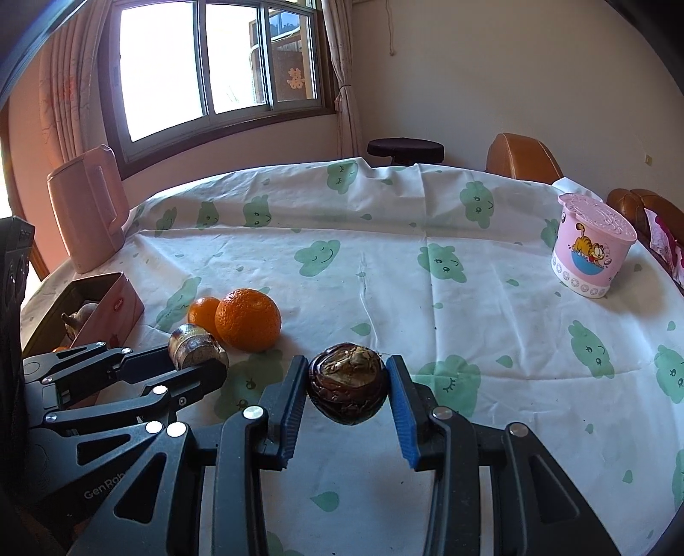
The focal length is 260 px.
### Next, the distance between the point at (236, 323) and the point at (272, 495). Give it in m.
~0.106 metres

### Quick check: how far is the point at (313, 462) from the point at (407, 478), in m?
~0.050 metres

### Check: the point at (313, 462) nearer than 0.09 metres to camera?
no

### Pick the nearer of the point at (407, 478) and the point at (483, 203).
the point at (407, 478)

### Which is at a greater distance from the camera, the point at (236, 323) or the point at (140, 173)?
the point at (140, 173)

